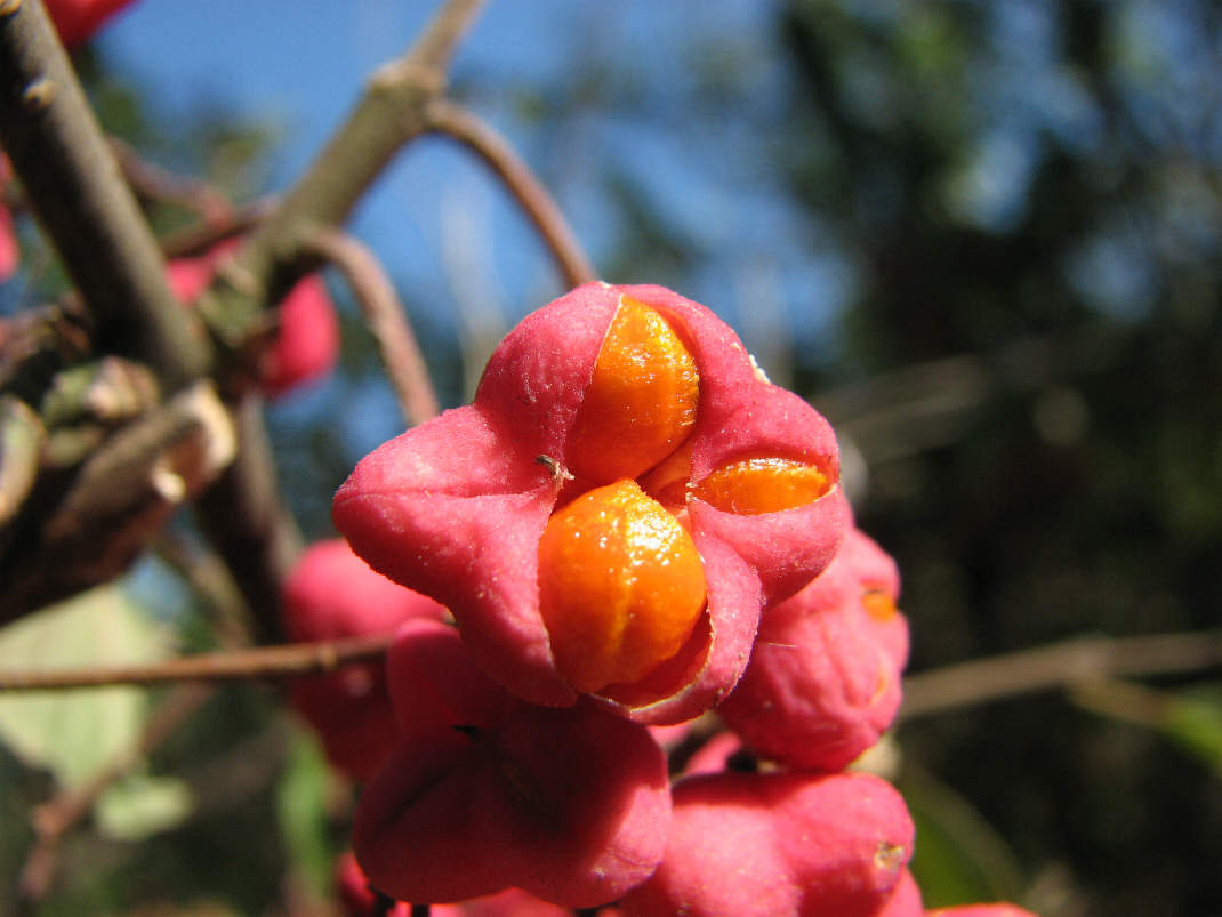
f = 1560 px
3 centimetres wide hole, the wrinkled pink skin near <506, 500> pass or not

Yep

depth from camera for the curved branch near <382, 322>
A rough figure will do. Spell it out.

Six centimetres

